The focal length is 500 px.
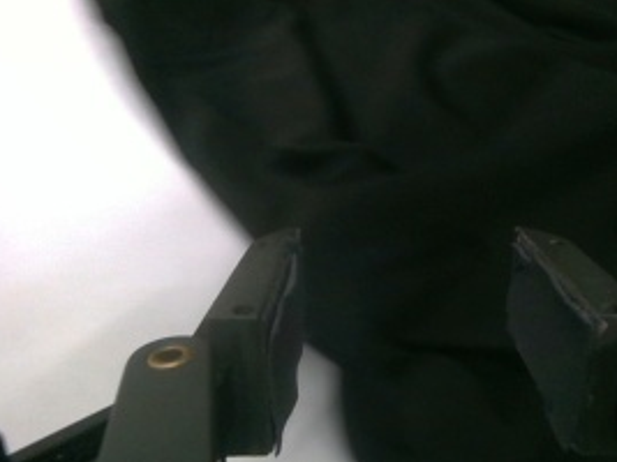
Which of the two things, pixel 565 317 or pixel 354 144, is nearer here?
pixel 565 317

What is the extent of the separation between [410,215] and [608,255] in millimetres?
71

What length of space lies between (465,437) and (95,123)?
175 mm

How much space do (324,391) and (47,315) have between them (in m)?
0.087

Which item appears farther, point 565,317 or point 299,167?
point 299,167

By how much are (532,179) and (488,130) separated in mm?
28

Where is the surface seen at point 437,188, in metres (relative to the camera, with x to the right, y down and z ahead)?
(0.048, -0.016, 0.182)

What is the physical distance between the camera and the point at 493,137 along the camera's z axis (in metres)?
0.195

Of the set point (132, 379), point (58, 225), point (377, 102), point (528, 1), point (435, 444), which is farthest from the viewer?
point (528, 1)

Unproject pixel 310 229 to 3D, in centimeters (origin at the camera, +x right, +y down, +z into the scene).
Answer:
(0.1, 0.0, 17.2)

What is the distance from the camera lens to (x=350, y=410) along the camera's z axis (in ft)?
0.455

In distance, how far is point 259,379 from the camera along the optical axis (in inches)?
2.91

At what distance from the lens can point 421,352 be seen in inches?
5.81

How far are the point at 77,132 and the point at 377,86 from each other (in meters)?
0.121

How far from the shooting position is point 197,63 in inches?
8.73

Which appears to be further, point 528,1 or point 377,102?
point 528,1

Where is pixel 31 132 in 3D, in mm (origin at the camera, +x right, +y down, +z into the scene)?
(-105, -37, 203)

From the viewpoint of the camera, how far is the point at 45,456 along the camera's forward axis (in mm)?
64

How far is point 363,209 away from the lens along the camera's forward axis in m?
0.177

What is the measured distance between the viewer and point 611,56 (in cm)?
22.0

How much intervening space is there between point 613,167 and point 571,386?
14.6 cm

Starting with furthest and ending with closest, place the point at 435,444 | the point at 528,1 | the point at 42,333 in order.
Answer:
1. the point at 528,1
2. the point at 42,333
3. the point at 435,444

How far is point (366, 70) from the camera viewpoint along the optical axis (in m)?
0.219
